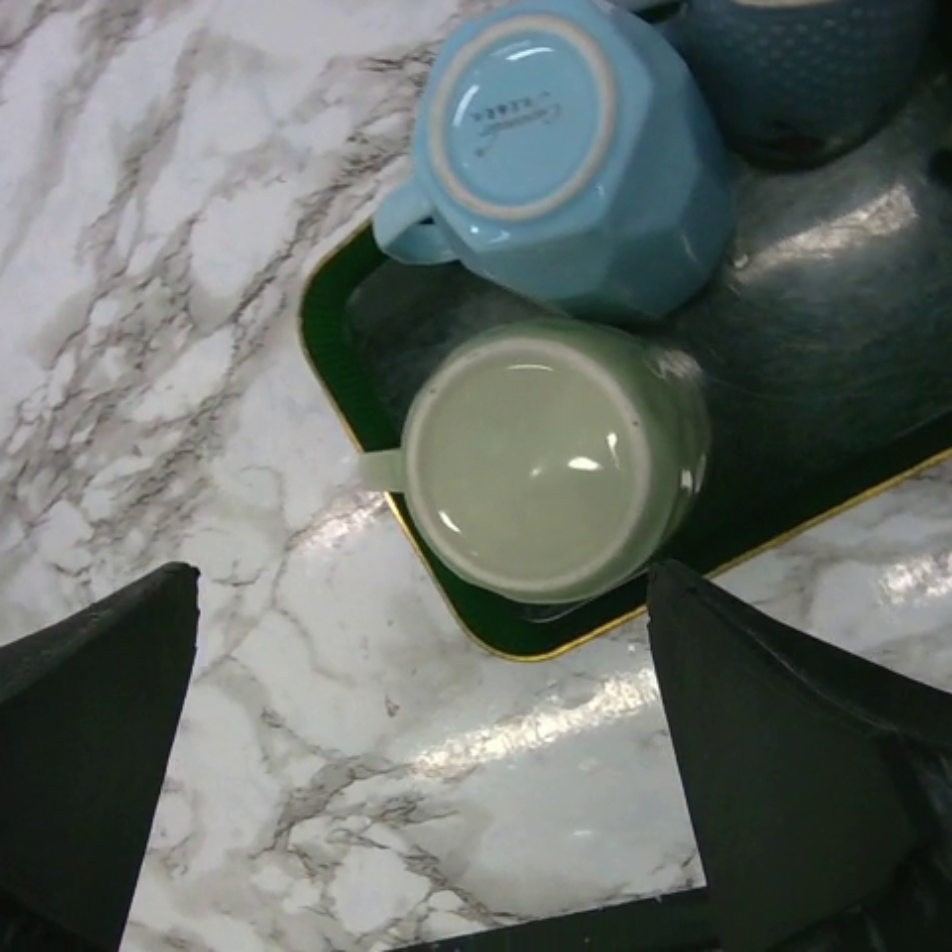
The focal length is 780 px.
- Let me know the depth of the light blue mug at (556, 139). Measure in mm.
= 182
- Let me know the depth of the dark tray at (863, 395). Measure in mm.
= 261
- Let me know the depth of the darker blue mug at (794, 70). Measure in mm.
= 199
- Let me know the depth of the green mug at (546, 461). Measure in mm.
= 213
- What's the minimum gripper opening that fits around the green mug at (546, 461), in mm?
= 80
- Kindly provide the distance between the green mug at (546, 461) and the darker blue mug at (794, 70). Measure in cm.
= 12.0
